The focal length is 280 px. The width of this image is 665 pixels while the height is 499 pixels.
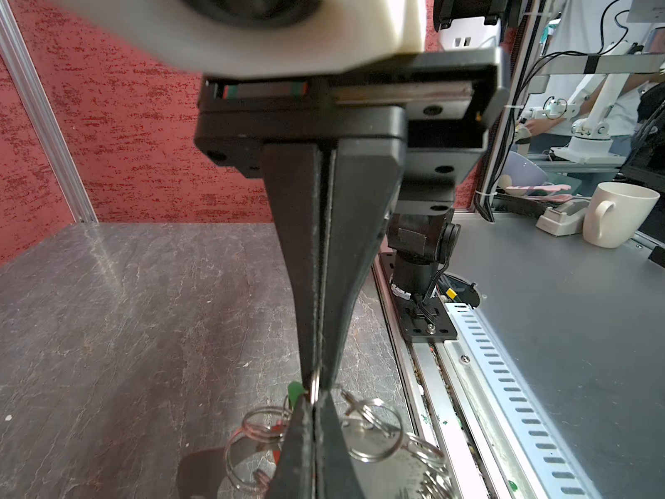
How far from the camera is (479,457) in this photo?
27.4 cm

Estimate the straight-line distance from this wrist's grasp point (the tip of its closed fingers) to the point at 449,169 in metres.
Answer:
0.098

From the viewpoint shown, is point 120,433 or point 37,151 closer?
point 120,433

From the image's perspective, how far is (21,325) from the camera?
14.76 inches

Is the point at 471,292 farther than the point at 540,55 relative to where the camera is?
No

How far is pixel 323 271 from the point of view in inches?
3.68

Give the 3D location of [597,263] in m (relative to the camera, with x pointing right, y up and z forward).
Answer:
(0.478, -0.023, 0.544)

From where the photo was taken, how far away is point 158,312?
409 mm

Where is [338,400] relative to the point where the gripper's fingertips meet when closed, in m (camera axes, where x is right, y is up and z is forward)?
(0.014, -0.116, 0.239)

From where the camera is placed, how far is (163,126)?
2.025 ft

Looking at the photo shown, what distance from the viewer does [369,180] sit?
0.084 metres

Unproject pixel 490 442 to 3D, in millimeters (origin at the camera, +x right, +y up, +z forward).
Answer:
(150, -173, 282)

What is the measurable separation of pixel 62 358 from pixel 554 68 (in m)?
0.936

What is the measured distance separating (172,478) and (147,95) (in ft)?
2.185

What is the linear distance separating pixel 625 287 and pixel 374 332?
1.397ft

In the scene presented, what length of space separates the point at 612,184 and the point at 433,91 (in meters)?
0.698

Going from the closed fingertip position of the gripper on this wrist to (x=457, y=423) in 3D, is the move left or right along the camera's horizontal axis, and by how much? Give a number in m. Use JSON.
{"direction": "right", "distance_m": 0.134}

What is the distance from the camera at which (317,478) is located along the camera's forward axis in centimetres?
6.6

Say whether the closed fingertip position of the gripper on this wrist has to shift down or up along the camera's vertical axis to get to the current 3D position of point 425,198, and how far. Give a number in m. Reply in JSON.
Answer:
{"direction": "up", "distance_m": 0.071}

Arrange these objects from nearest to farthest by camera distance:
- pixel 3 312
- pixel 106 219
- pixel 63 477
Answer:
pixel 63 477, pixel 3 312, pixel 106 219

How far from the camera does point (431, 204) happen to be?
0.129m

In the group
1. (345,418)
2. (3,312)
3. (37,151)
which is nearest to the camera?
(345,418)

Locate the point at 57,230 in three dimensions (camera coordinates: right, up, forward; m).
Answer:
(-0.654, 0.042, 0.620)

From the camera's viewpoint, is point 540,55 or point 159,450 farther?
point 540,55

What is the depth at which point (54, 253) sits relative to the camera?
1.748 ft

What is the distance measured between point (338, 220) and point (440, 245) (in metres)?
0.293

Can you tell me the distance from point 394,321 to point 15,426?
0.443m
